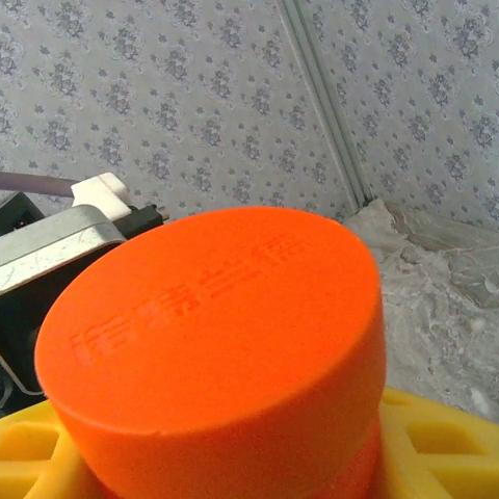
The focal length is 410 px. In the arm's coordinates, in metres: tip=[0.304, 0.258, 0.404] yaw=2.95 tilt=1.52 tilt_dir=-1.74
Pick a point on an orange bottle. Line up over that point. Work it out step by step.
Orange bottle: pixel (209, 333)
Going straight down, the gripper lands at: (235, 403)
Error right in the image ≈ 0.014 m (measured in the arm's xy plane; from this camera angle, the point appears left of the landing spot)
Error up in the image ≈ -0.024 m (measured in the arm's xy plane; from this camera angle, the point appears above the landing spot)
Image right, in the arm's axes = (cos(yaw), sin(yaw)) = (cos(2.95), sin(2.95)) = (-0.982, 0.190)
Image up, in the arm's axes = (-sin(yaw), cos(yaw)) = (-0.190, -0.982)
Move = error right × image right + error up × image up = 0.014 × (-0.982, 0.190) + (-0.024) × (-0.190, -0.982) = (-0.009, 0.026) m
New position = tip + move = (0.304, 0.258) + (-0.009, 0.026) = (0.295, 0.284) m
Distance to move = √((-0.009)² + 0.026²) = 0.028 m
Lined up before moving (within 0.02 m)? 0.028 ≥ 0.02, so no
